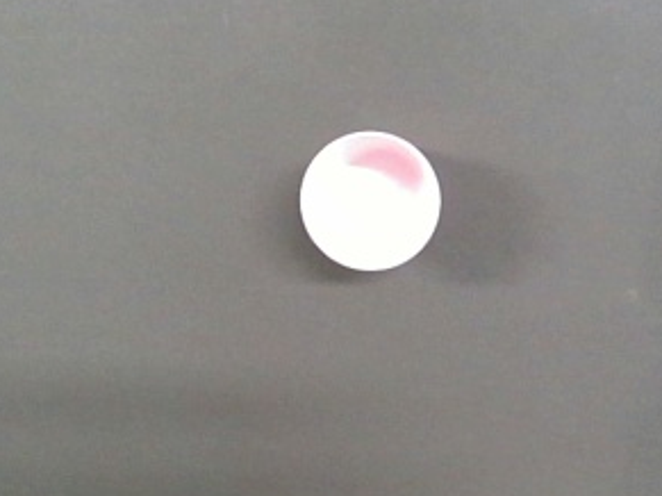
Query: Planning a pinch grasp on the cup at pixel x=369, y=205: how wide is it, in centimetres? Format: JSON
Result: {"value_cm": 8.8}
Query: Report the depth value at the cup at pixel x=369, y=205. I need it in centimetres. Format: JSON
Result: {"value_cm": 55.1}
